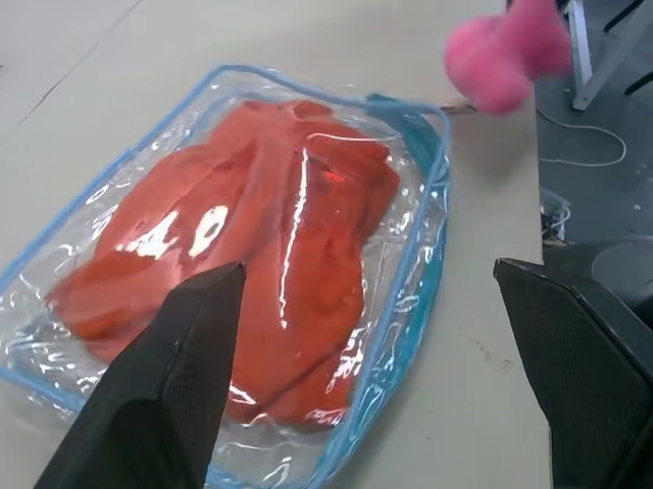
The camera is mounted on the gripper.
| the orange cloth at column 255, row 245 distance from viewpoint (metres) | 0.192 |
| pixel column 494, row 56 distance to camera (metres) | 0.243 |
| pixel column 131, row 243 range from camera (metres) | 0.200 |
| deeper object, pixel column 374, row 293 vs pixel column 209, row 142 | pixel column 209, row 142 |
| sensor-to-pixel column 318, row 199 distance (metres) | 0.210 |
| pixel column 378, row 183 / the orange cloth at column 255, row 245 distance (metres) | 0.081 |
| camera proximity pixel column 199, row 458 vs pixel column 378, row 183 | pixel column 199, row 458 |
